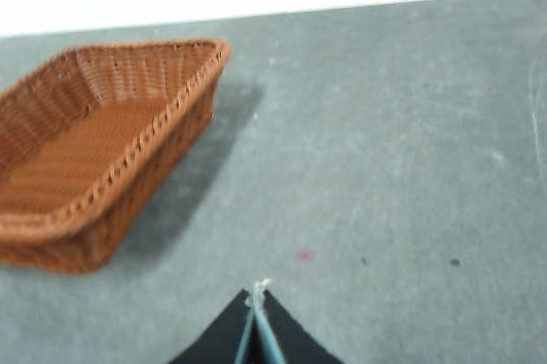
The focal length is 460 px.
<question>For alignment with the brown wicker basket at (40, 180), is a left correction of the hand required? Answer yes or no.</question>
<answer>yes</answer>
<question>What's the approach-axis offset to the brown wicker basket from the fingertips in centimeters? Roughly is fine.</question>
<answer>27</answer>
